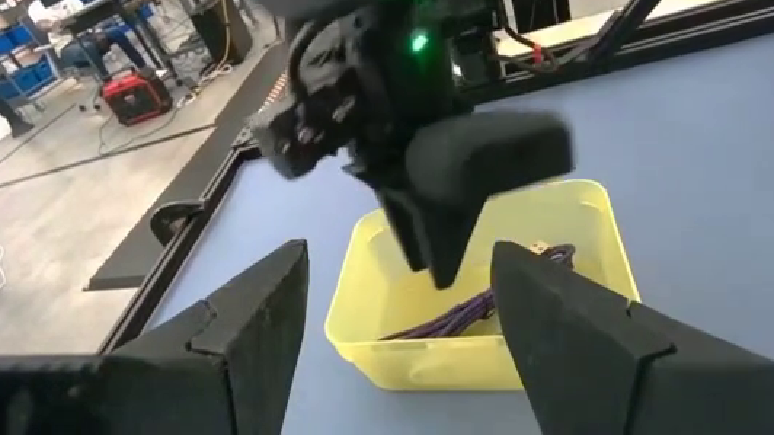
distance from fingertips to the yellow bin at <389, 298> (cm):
31
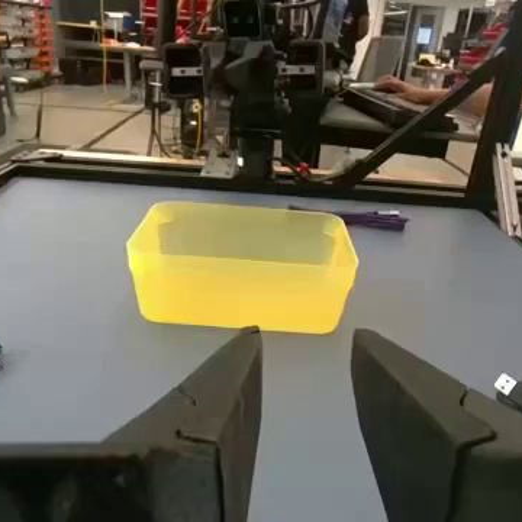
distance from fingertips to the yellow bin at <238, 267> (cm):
28
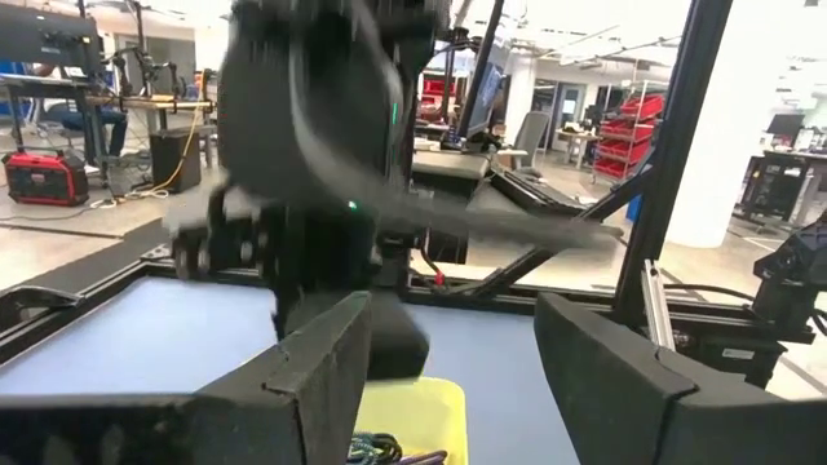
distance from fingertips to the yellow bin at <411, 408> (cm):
28
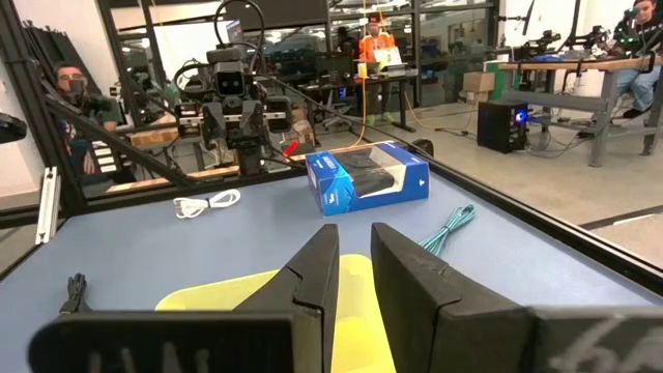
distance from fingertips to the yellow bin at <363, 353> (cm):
22
